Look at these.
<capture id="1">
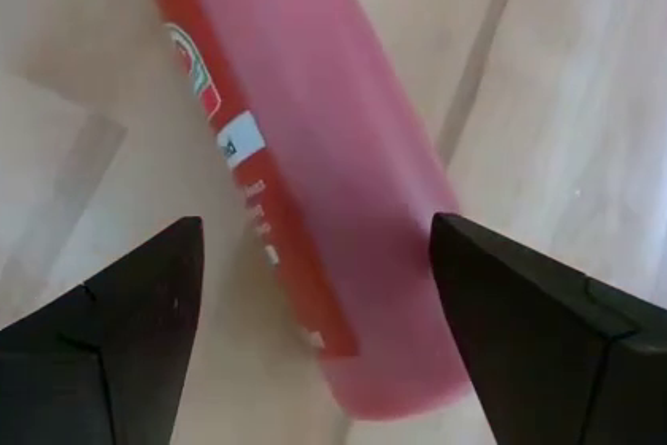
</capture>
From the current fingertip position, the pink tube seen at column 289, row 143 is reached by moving 0.8cm to the left, 1.5cm up and 2.1cm forward.
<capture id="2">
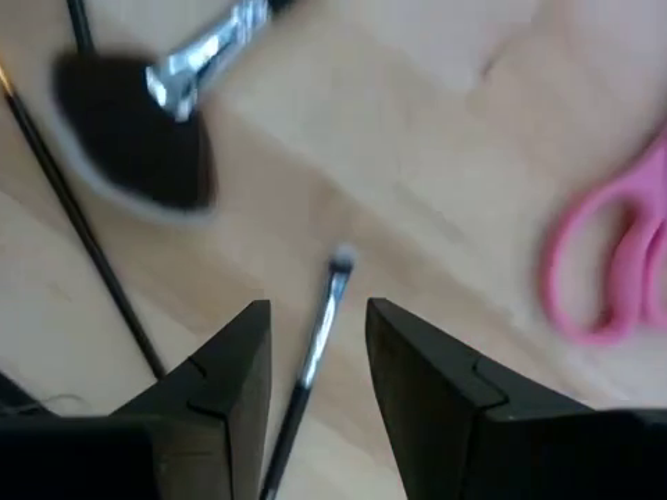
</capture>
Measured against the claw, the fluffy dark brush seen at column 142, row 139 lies left.
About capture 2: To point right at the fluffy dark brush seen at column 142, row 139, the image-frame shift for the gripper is up.
